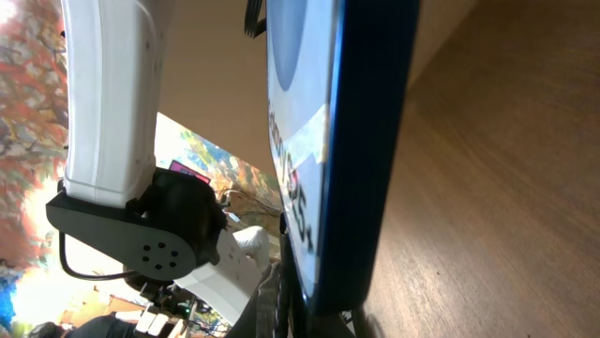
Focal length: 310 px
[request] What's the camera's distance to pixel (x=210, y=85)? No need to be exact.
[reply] Close to 29 inches.
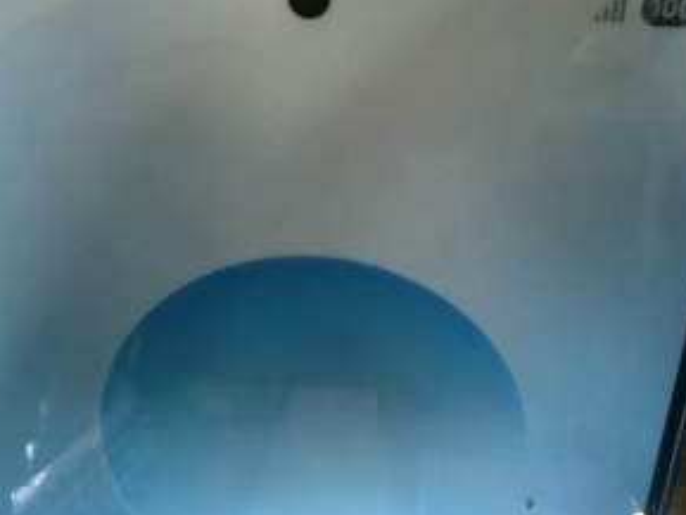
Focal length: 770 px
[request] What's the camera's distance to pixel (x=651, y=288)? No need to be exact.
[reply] Close to 3 inches.
